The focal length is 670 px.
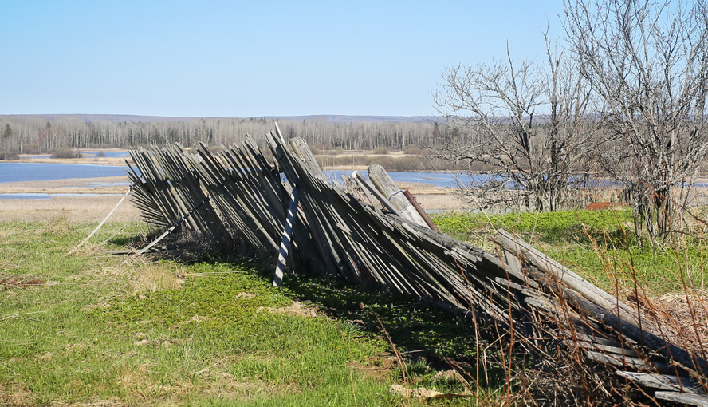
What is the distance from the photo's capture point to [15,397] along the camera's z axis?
4103 millimetres

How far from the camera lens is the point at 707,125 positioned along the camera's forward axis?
28.2ft

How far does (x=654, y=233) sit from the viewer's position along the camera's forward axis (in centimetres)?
889

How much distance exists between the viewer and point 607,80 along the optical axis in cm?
892

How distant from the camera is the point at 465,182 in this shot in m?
22.2

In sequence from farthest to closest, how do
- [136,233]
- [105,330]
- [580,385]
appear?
[136,233] > [105,330] > [580,385]

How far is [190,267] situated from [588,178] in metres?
11.4

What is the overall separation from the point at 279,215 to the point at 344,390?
406cm

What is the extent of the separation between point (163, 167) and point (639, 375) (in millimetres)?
9237

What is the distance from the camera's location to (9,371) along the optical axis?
4.62 metres

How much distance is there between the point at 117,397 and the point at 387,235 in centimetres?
246

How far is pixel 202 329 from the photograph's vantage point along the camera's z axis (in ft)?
18.3

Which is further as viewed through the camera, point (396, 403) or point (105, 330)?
point (105, 330)

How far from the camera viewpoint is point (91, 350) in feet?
16.6

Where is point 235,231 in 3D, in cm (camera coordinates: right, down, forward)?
(-162, 39, 938)

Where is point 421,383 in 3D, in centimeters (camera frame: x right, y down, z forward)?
(41, 109, 400)

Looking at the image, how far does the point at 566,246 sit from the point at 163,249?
5.91 meters

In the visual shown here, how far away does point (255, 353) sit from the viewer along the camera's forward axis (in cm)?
490

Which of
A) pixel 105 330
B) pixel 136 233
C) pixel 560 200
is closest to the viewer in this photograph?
pixel 105 330

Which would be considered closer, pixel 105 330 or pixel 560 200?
pixel 105 330

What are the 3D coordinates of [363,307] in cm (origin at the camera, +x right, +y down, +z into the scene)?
(9, 94, 598)

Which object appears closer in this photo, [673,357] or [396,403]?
[673,357]

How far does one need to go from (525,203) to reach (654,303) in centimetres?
1381
